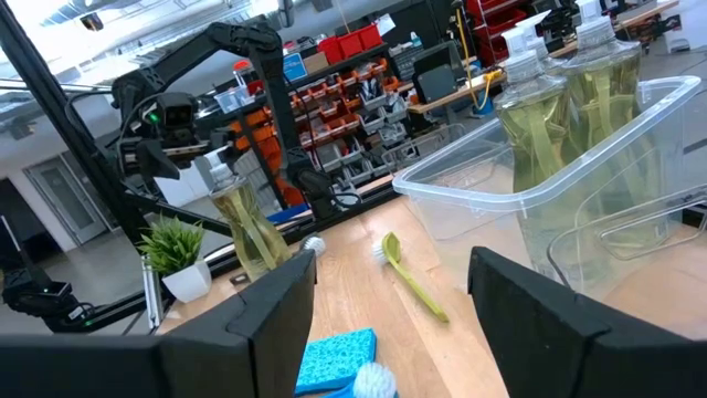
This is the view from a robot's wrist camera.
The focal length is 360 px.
[request] Looking at this photo, is the spot at pixel (259, 248) farther from the camera than the spot at pixel (310, 102)?
Options: No | Yes
[reply] No
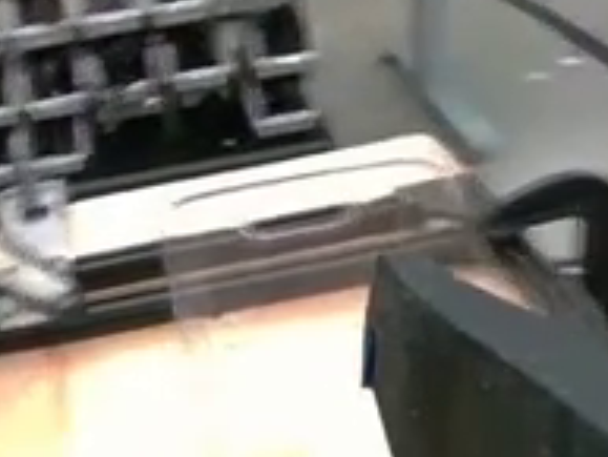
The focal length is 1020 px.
[request] Looking at this photo, is the spot at pixel (549, 36) farther from the camera than the spot at pixel (398, 379)?
Options: Yes | No
[reply] Yes
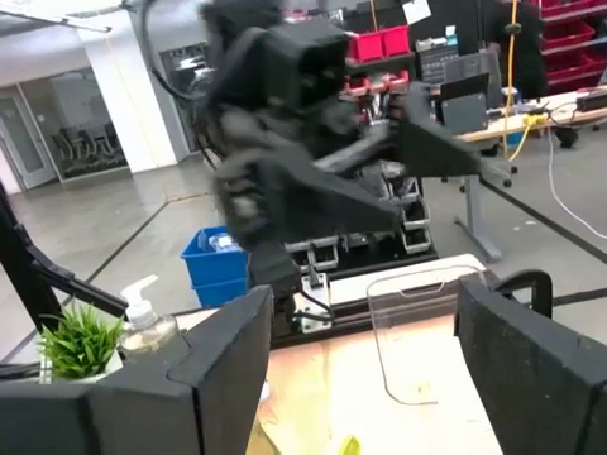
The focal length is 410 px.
[request] Looking at this photo, is the spot at pixel (369, 106) farther from the camera than the spot at pixel (564, 178)?
Options: Yes | No
[reply] No
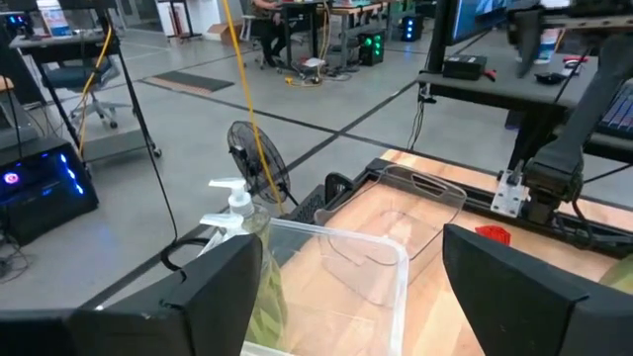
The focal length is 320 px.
[request] Looking at this photo, is the spot at pixel (406, 227) farther from the camera than the spot at pixel (168, 184)?
Options: Yes | No
[reply] No
